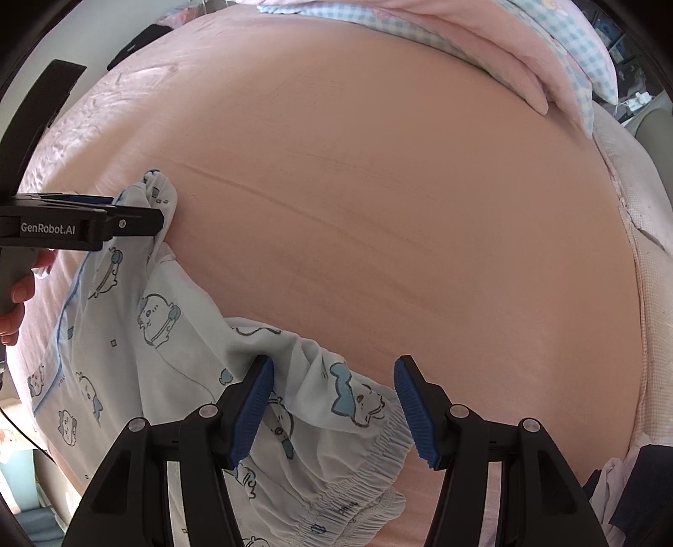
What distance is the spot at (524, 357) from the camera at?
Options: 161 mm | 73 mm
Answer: 161 mm
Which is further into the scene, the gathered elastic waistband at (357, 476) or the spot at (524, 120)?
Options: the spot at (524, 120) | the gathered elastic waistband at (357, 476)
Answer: the spot at (524, 120)
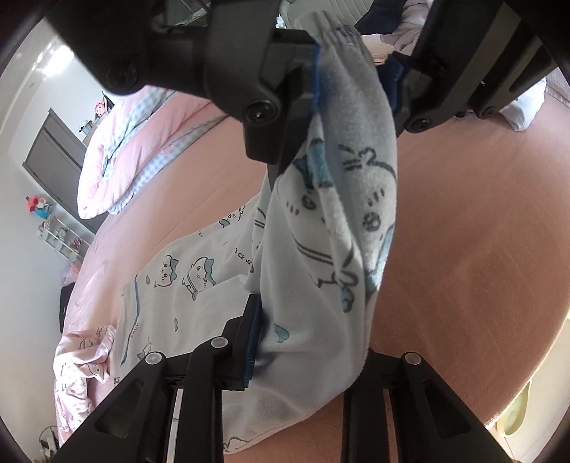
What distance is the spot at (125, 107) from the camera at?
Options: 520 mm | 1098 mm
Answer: 520 mm
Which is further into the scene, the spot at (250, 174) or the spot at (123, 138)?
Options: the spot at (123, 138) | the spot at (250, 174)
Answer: the spot at (123, 138)
